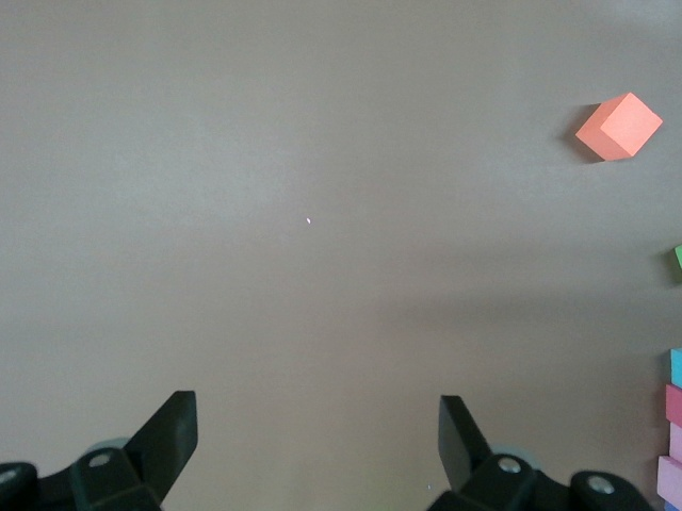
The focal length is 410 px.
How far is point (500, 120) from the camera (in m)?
0.61
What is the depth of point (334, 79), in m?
0.60
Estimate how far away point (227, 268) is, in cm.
63.3
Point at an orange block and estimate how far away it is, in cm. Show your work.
Position in the image: (617, 126)
Opposite edges: (596, 109), (641, 147)
Apparent size = √((641 − 596)² + (147 − 109)²) = 59 px
Real size ≈ 8.0 cm
Distance from the camera = focal length × real size / apparent size = 410 × 8.0 / 59 = 55.6 cm
